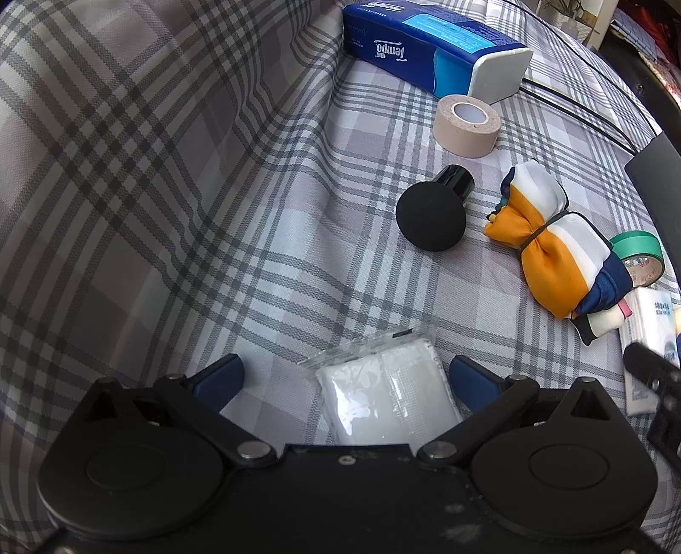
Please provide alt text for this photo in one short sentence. A robotic gripper is positioned above a plaid cloth on which assorted small household items are scattered.
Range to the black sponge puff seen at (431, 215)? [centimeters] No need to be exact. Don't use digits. fifteen centimetres
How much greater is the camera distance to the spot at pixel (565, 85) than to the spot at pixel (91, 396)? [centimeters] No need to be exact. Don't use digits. twenty centimetres
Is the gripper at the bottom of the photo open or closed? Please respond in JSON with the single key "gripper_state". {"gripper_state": "open"}
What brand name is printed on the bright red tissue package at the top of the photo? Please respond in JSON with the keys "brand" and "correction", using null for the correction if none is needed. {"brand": "Tempo", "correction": "The package is blue, not bright red."}
